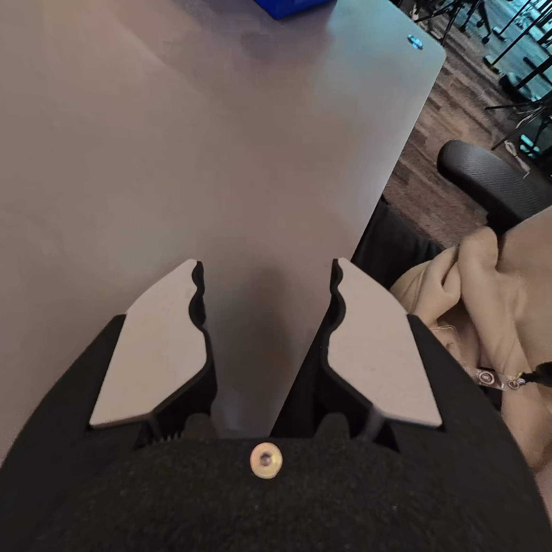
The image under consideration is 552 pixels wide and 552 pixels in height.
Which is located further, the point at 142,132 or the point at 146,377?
the point at 142,132

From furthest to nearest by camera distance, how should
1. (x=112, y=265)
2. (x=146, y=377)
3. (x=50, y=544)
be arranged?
(x=112, y=265) → (x=146, y=377) → (x=50, y=544)

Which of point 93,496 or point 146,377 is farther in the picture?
point 146,377

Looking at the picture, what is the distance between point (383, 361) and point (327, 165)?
0.231 metres

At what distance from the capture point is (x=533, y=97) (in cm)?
281.4

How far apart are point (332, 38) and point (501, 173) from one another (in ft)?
0.965

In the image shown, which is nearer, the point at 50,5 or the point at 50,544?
the point at 50,544

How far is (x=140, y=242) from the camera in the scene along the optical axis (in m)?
0.165

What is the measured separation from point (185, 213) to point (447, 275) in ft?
0.862

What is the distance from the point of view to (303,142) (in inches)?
10.25

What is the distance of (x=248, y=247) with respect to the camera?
19.3 cm

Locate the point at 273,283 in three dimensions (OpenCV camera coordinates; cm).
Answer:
(-0.3, 0.6, 19.0)

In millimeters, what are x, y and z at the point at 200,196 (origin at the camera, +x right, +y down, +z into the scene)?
(-57, -59, 194)

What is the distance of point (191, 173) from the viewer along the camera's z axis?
0.198 metres

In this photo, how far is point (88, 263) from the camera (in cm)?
14.9

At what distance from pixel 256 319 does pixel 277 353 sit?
0.086 feet

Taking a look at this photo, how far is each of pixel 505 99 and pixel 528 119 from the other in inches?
13.98

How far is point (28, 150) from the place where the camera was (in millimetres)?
160

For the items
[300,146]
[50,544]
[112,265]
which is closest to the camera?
[50,544]

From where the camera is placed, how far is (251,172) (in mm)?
221

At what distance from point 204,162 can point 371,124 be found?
0.223 metres

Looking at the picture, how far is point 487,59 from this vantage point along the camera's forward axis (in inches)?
111.97

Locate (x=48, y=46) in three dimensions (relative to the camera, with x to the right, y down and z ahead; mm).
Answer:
(-170, -171, 192)
